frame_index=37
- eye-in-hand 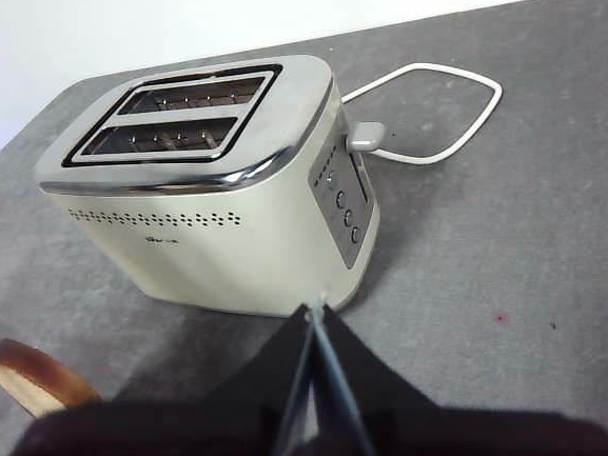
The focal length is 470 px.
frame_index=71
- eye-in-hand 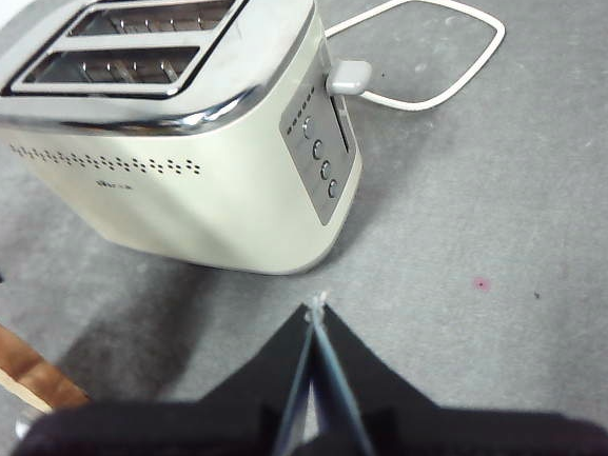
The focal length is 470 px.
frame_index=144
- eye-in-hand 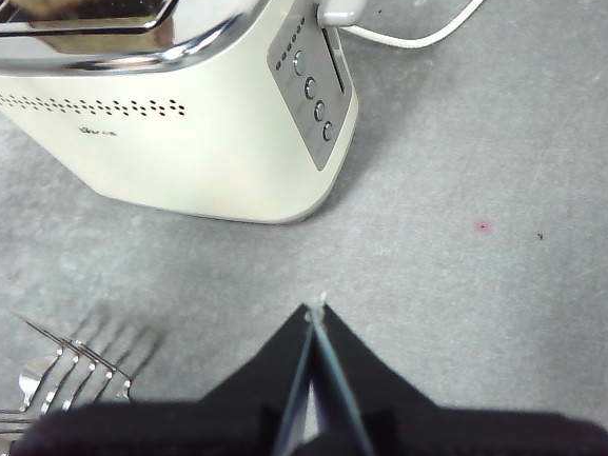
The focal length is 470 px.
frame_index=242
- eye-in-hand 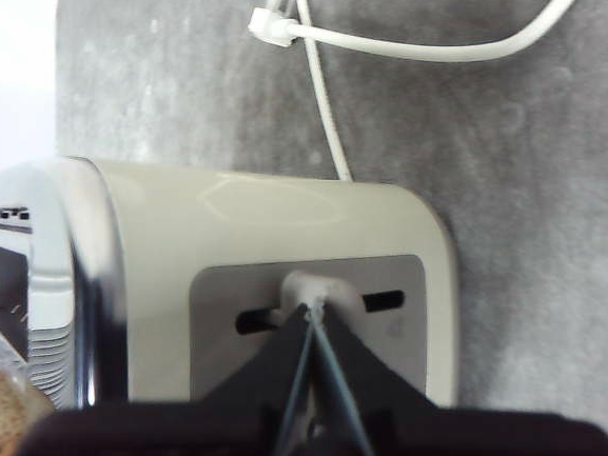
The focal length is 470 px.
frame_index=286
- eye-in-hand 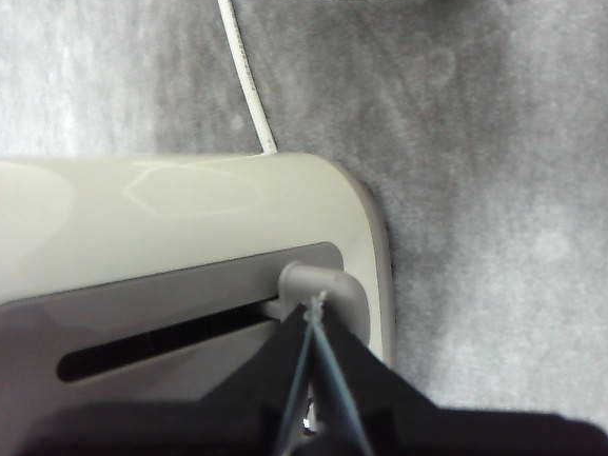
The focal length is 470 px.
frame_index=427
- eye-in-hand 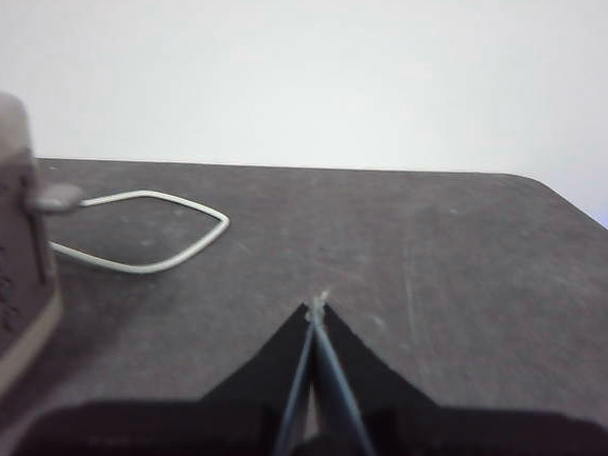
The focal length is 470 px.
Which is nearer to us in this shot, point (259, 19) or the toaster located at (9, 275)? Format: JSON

{"result": "toaster located at (9, 275)"}

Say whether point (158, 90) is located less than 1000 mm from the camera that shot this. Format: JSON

{"result": true}

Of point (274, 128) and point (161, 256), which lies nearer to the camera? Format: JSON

{"result": "point (161, 256)"}

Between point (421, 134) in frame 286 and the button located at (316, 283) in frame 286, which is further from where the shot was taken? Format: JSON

{"result": "point (421, 134) in frame 286"}

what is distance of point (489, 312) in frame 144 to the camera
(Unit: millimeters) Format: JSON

{"result_mm": 304}

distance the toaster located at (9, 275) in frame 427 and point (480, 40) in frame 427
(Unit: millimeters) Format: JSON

{"result_mm": 665}

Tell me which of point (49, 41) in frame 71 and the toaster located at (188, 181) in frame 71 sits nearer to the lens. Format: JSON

{"result": "toaster located at (188, 181) in frame 71"}

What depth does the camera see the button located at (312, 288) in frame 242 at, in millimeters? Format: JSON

{"result_mm": 145}

